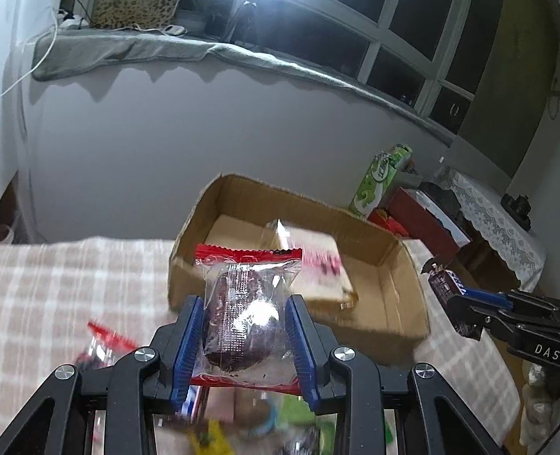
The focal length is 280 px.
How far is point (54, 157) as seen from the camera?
48.4cm

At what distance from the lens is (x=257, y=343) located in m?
0.103

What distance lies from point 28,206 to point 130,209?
313mm

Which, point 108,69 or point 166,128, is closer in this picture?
point 108,69

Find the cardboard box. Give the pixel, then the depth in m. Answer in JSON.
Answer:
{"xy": [406, 287], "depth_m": 0.309}

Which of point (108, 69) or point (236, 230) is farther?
point (108, 69)

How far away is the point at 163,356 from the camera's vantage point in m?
0.074

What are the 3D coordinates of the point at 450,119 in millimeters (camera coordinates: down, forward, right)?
(-889, 1859, 1462)

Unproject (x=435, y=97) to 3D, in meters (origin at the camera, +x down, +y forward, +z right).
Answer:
(-1.033, 1.784, 1.289)

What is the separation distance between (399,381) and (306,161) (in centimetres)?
80.0

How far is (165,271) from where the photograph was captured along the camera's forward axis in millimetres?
264

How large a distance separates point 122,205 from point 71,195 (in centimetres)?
15.0

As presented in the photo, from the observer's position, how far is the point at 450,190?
1.128 meters

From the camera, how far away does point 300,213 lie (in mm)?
354

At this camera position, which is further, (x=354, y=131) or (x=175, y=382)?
(x=354, y=131)

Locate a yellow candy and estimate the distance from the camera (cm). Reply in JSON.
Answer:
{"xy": [212, 448], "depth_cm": 14.6}

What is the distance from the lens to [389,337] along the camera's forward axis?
0.219 metres

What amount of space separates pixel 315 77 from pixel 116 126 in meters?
0.515

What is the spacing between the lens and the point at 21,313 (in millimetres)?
154
